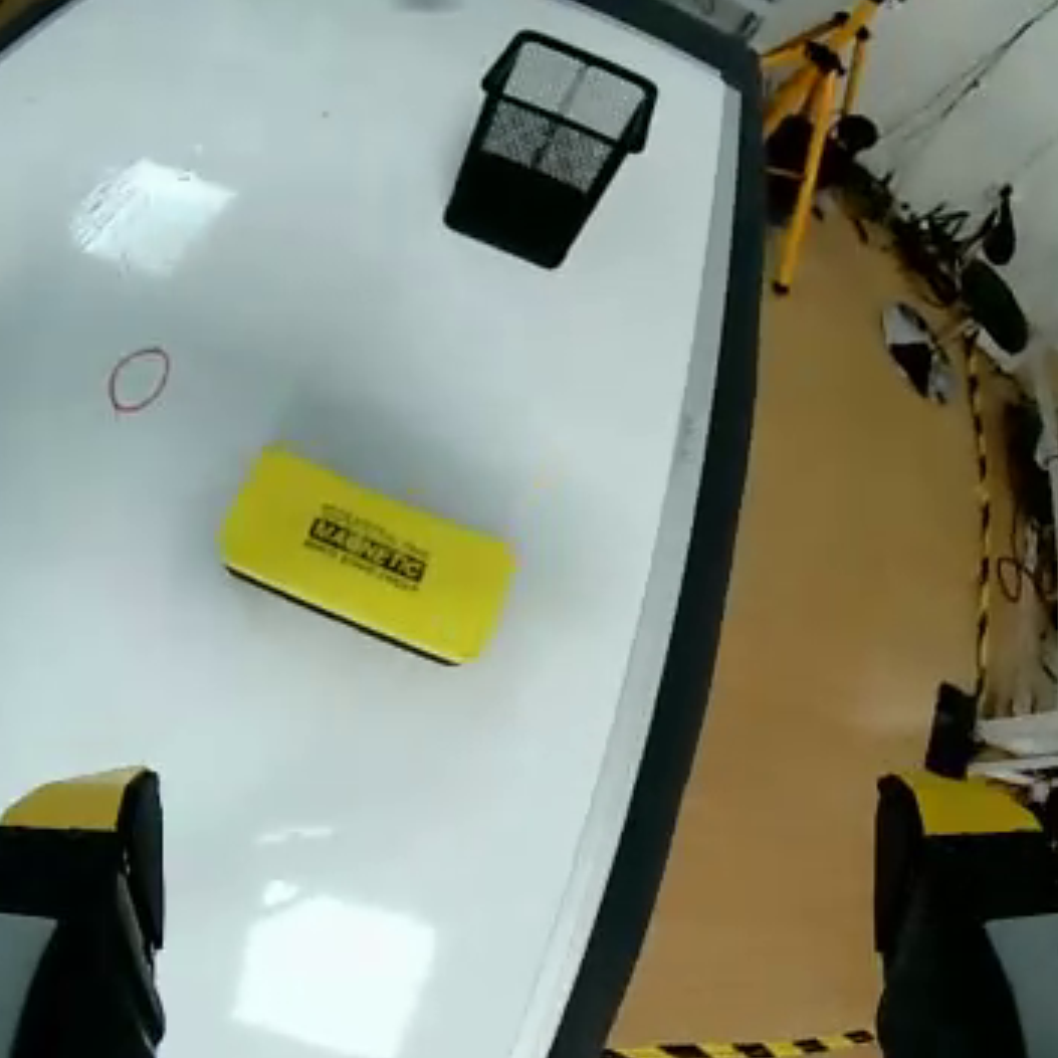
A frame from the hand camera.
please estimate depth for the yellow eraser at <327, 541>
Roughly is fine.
9 inches
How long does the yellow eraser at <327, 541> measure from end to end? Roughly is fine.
4 inches
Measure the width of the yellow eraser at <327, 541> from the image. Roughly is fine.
2 inches
